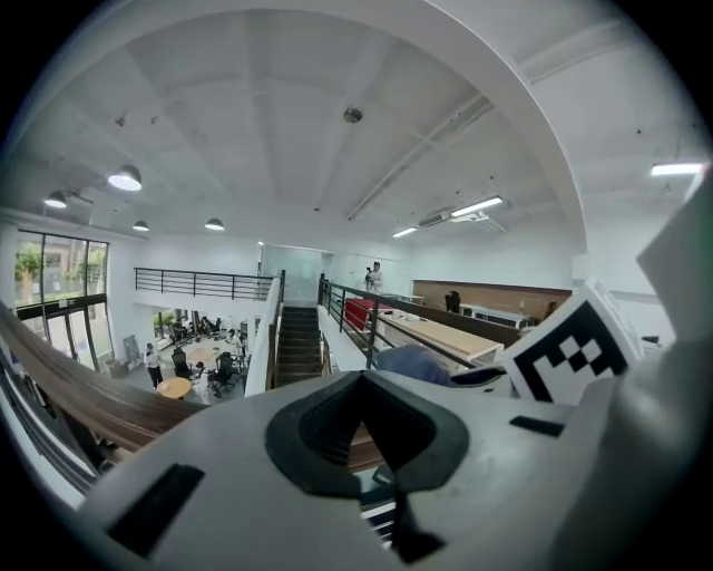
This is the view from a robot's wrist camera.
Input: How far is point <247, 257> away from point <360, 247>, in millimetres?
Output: 4370 mm
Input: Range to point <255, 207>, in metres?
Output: 5.160 m
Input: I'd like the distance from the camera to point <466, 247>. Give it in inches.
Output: 189.6 in
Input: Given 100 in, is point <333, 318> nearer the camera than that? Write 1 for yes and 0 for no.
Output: 0
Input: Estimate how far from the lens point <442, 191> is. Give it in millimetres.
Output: 3502 mm
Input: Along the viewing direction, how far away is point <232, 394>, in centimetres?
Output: 406.6 cm
